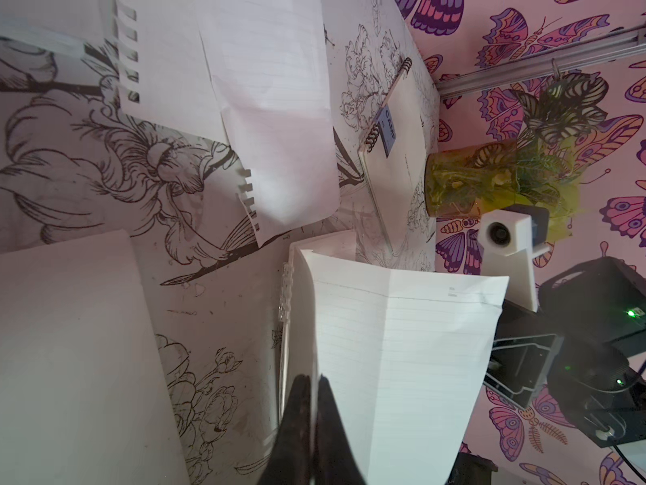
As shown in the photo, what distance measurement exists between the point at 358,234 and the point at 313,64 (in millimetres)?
182

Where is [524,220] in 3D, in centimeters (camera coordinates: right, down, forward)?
(16.2, -1.7, 22.5)

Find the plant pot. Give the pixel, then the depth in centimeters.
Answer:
[465, 179], 58.6 centimeters

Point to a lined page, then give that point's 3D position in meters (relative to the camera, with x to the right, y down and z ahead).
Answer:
[399, 356], at (0.053, 0.074, 0.192)

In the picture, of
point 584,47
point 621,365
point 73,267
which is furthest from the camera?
point 584,47

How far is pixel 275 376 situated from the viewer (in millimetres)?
225

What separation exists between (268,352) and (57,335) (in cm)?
13.5

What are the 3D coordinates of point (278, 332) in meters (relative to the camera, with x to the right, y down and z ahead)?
(-0.038, 0.070, 0.227)

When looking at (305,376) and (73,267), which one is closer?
(305,376)

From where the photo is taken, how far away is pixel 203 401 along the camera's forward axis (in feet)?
0.559

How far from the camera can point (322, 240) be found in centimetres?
27.6

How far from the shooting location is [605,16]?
1.687 feet

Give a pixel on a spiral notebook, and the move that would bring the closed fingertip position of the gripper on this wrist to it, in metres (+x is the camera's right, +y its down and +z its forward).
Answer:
[403,169], offset (0.141, -0.167, 0.374)

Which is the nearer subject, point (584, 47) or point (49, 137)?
point (49, 137)

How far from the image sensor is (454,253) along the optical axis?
2.436ft

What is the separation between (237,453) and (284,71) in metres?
0.271

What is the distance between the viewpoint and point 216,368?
17.7 centimetres

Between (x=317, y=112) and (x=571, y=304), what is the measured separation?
0.975 ft

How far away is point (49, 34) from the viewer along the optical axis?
0.101 metres

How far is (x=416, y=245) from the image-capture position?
0.573m
